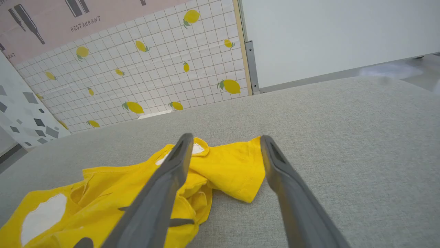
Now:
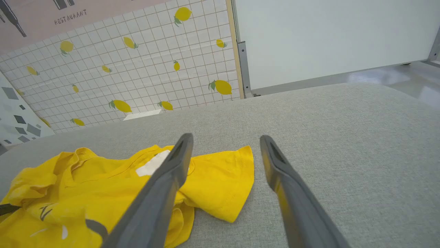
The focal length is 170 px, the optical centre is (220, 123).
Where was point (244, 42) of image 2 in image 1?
[251, 42]
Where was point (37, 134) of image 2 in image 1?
[55, 136]
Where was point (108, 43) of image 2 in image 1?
[121, 47]
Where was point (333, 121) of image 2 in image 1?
[342, 112]
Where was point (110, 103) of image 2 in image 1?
[123, 105]
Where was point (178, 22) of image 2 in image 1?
[187, 24]
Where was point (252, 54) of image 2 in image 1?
[259, 53]
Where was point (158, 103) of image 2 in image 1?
[169, 104]
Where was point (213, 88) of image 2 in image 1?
[222, 87]
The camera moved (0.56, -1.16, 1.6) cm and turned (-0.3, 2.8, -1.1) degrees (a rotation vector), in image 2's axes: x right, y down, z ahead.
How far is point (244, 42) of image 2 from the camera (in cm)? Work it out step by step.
Same point in image 1: (251, 42)
Lens distortion: small
Corrected for the turn = (251, 42) rotated by (0.3, -2.8, 1.1) degrees = (244, 42)
Shift in x = 244 − 244 = 0 px, too small to triangulate
Depth ≈ 90.0 cm
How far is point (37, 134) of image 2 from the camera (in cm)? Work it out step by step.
Same point in image 1: (55, 136)
Lens distortion: too large to triangulate
Depth ≈ 108.1 cm
